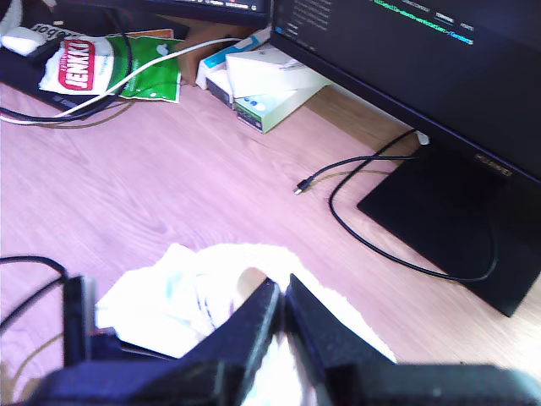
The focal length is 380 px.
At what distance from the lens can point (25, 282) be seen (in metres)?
0.378

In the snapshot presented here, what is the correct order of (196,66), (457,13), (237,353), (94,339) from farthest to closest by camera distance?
1. (196,66)
2. (457,13)
3. (94,339)
4. (237,353)

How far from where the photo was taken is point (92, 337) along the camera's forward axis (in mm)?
195

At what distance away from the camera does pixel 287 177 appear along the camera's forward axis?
46.6 cm

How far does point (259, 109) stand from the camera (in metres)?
0.490

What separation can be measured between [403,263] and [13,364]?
373mm

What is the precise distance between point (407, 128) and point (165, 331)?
0.394 metres

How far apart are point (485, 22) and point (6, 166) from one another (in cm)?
52.3

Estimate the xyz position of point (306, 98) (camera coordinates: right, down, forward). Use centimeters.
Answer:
(4.3, -15.1, 54.2)

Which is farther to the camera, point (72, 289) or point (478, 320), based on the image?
point (478, 320)

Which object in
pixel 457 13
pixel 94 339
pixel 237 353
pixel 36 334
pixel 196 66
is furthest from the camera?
pixel 196 66

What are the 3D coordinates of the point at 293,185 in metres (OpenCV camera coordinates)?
(0.021, -0.023, 0.458)

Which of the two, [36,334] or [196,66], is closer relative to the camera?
[36,334]

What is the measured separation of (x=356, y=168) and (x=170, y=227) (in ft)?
0.763

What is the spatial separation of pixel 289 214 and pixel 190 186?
123 mm

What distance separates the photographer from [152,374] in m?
0.055

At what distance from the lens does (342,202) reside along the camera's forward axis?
1.456 feet

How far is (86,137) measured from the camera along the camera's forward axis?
500 mm

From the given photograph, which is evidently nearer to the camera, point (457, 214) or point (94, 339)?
point (94, 339)

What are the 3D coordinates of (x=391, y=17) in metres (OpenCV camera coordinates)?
(0.097, -0.158, 0.323)

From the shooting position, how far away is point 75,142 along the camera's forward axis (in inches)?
19.44

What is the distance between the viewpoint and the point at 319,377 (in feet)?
0.252

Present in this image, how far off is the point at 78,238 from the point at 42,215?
0.056 metres
